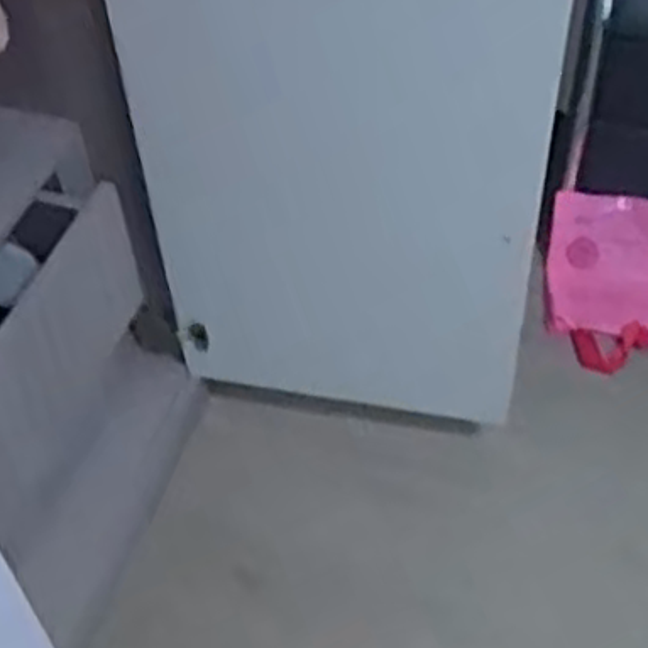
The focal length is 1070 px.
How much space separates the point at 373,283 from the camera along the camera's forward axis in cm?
128.4

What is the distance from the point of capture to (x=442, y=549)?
4.974 feet

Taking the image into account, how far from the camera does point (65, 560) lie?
1.334m

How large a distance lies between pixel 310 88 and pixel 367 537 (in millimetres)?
682

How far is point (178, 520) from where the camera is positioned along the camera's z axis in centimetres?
153.8

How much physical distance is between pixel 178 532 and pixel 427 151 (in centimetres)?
69.1

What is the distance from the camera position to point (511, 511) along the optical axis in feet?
5.086

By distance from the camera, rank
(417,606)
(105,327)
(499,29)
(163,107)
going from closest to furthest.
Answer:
(499,29), (163,107), (105,327), (417,606)

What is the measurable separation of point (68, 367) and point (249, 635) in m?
0.498

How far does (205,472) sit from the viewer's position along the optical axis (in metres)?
1.548

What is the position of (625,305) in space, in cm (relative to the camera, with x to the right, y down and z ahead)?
(43.3, -2.7, 154.4)

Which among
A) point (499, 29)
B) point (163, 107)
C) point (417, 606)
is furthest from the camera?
point (417, 606)

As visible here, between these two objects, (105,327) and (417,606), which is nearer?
(105,327)

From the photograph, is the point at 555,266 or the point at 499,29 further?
the point at 555,266

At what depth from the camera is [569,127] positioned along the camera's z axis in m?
1.547

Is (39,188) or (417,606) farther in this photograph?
(417,606)

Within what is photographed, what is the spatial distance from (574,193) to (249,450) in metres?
0.618

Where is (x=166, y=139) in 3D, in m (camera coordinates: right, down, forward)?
(-0.172, -0.201, 1.162)

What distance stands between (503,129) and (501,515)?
656 millimetres

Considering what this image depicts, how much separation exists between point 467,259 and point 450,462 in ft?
1.473

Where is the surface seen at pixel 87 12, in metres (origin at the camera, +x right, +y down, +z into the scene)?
(-0.241, -0.317, 1.083)

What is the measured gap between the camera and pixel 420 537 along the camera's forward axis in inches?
59.84

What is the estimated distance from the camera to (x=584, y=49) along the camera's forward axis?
146.3cm
